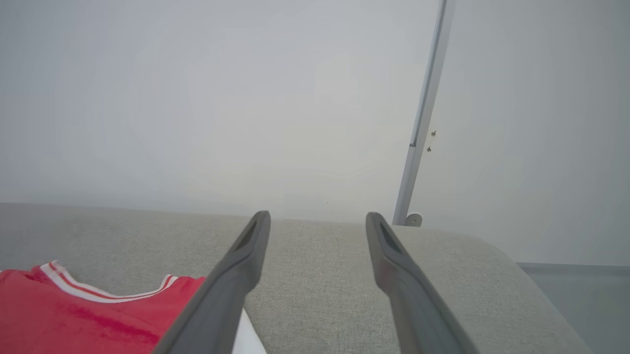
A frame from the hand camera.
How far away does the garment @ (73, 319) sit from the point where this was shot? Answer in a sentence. The depth is 226 mm.
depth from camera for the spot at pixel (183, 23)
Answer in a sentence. It's roughly 428 mm from the lens.
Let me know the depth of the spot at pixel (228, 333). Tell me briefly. Close to 68 mm.
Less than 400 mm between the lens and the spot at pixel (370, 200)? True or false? False.
